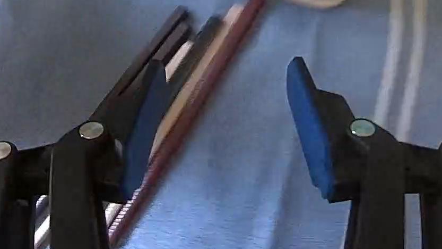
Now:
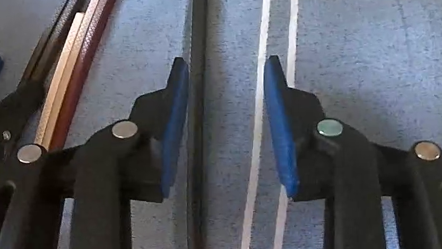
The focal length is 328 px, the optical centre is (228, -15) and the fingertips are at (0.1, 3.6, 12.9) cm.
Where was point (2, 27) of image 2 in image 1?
[83, 34]
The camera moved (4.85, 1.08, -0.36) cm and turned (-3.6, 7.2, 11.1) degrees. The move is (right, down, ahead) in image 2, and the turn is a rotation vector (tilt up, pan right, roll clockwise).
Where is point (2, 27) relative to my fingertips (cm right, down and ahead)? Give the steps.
Same point in image 1: (83, 34)
Lens distortion: too large to triangulate
Estimated depth: about 19.0 cm
Right of the camera: about -16.0 cm
Down from the camera: about 3.0 cm
From the fingertips = (right, down, depth) - fingertips = (-16.0, 3.0, 19.0) - (0.1, 3.6, 12.9) = (-16.1, -0.6, 6.1) cm
Between the fingers? no
